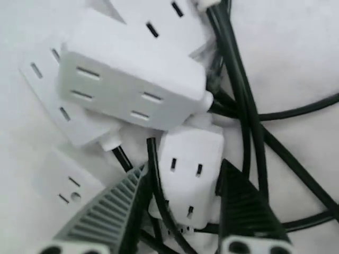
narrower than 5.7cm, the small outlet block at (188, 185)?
yes

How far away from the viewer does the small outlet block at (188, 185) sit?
10.9cm

